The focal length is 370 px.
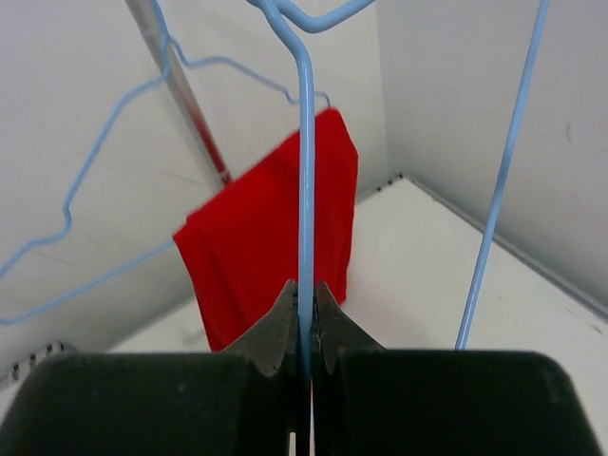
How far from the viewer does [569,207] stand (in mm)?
520

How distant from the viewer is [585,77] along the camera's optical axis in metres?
0.420

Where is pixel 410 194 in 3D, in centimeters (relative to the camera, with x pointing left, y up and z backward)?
(-20.1, 7.1, -73.3)

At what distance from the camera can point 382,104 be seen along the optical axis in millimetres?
786

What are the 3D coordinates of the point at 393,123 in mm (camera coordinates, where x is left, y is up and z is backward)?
(-180, 225, -788)

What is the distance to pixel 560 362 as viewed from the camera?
0.478 m

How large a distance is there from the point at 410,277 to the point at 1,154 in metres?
0.617

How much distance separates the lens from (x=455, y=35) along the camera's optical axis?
0.542m

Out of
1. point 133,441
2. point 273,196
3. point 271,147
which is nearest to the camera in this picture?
point 133,441

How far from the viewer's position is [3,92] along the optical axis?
462 millimetres

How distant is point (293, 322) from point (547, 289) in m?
0.576

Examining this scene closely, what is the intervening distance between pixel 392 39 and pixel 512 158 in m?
0.296

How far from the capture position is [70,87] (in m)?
0.497

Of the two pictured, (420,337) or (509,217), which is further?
(509,217)

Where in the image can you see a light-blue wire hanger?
(304,171)

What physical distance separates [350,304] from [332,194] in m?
0.221

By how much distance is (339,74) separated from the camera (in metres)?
0.694

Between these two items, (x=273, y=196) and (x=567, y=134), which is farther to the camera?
(x=567, y=134)
